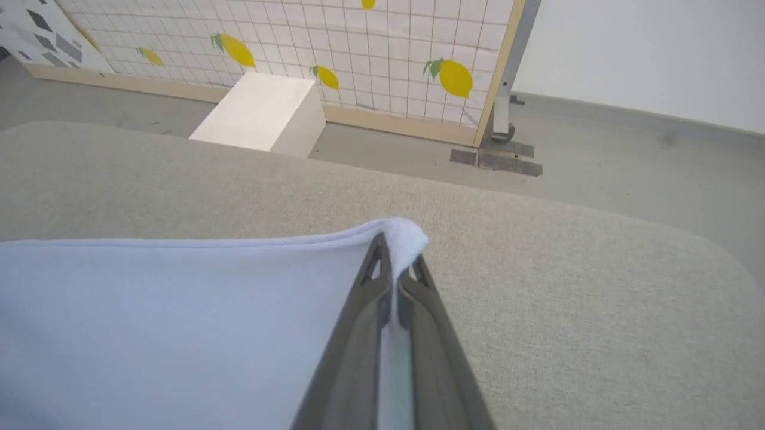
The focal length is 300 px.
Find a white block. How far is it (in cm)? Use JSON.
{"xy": [257, 113], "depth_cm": 74.6}
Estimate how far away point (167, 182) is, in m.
0.345
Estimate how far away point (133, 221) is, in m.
0.312
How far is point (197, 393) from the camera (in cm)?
18.3
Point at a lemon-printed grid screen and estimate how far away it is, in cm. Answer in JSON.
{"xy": [389, 48], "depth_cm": 67.3}
